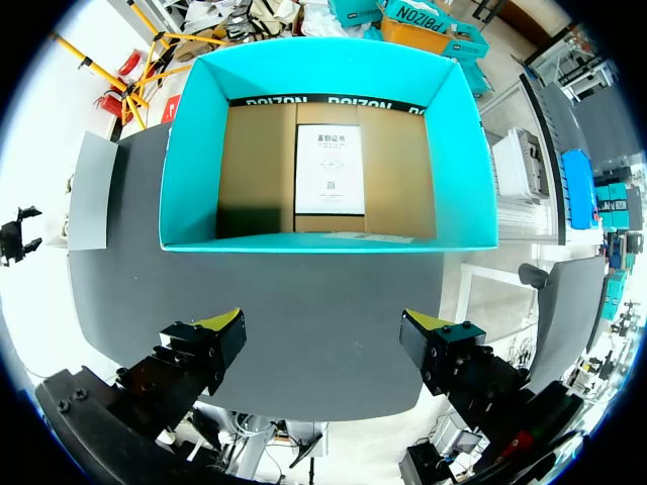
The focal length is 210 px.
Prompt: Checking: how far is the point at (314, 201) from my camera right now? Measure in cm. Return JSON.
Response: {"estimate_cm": 34.9}

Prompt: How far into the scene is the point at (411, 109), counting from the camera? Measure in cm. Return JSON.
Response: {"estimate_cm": 33.1}

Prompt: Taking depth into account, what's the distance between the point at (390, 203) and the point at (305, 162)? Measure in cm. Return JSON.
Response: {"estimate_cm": 16.1}

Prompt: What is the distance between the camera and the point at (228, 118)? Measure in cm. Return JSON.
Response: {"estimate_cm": 33.6}

